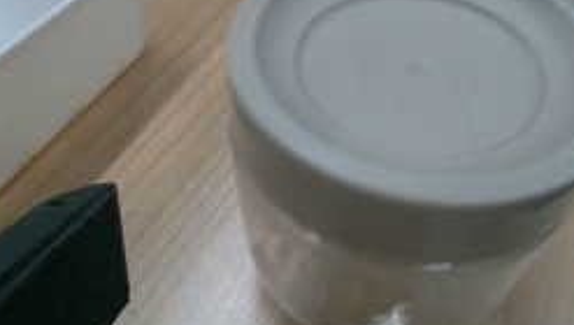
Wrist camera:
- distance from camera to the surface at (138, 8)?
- 20.5 cm.
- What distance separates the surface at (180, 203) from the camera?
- 18.2 cm.
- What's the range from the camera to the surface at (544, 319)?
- 15.2 cm.
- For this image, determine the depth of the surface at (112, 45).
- 19.9 cm.
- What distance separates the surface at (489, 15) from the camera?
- 11.3 cm.
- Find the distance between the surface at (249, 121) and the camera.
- 8.9 cm.
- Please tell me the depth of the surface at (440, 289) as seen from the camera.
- 9.9 cm.
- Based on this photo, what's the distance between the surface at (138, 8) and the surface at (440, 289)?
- 16.3 cm.
